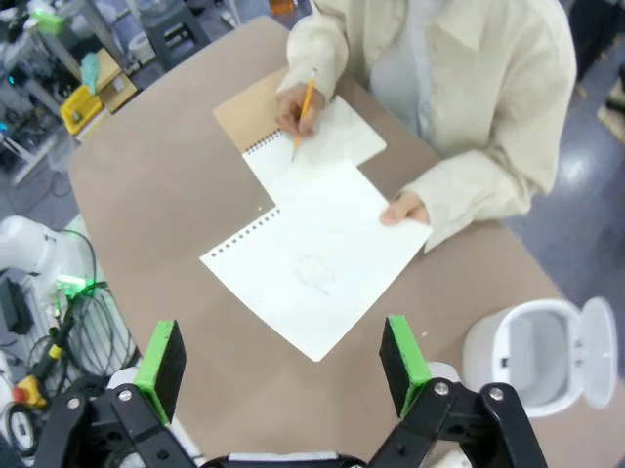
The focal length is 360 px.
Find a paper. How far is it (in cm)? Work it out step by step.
Location: (344, 138)
Opposite edges: (260, 182), (364, 121)
Size in the image = √((364 - 260)² + (182 - 121)²) = 121 px
Actual size ≈ 21.0 cm
Depth = focal length · actual size / size in the image = 360 · 21.0 / 121 = 62.5 cm
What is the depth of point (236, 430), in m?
0.47
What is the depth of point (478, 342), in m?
0.40
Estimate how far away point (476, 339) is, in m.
0.41
